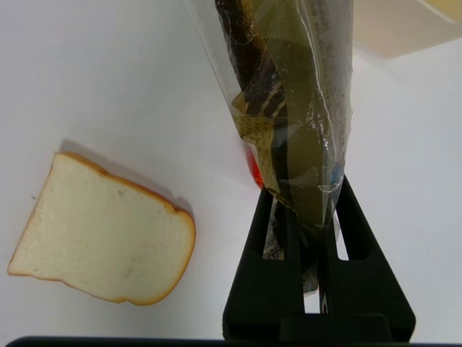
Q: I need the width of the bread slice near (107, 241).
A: Approximately 13.4 cm.
